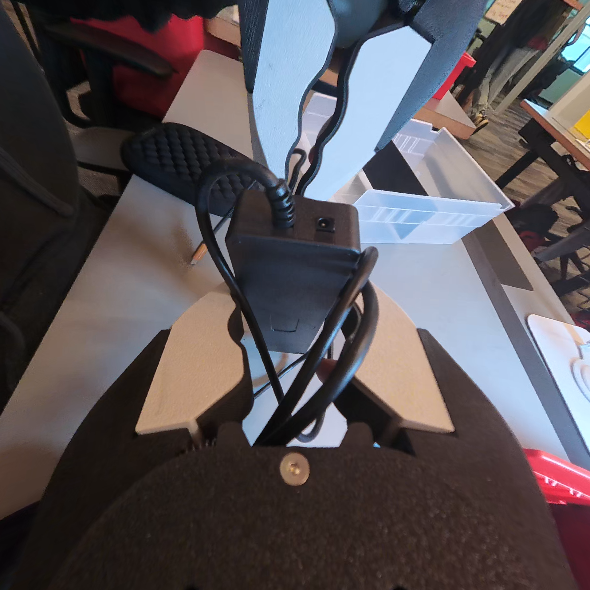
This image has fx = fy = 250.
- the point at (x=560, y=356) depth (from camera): 38.8 cm
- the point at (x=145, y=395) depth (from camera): 6.8 cm
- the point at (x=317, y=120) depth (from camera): 41.9 cm
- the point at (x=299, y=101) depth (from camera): 10.8 cm
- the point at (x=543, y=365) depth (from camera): 37.1 cm
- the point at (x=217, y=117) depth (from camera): 43.8 cm
